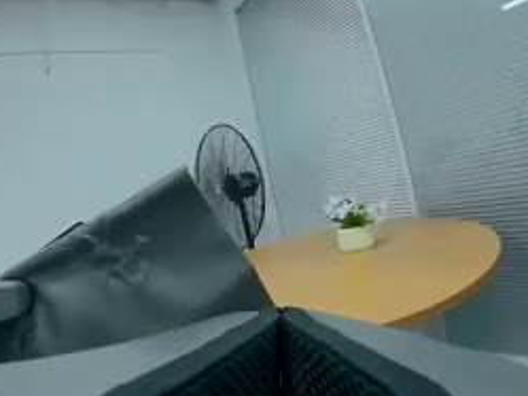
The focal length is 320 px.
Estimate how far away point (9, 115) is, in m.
1.602
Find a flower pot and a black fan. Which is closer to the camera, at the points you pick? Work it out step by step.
Flower pot: at (357, 238), depth ≈ 99.8 cm
Black fan: at (230, 178), depth ≈ 191.8 cm
Comparison: 99.8 < 191.8
Answer: flower pot
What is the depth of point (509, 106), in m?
1.010
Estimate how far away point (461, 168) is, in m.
1.191
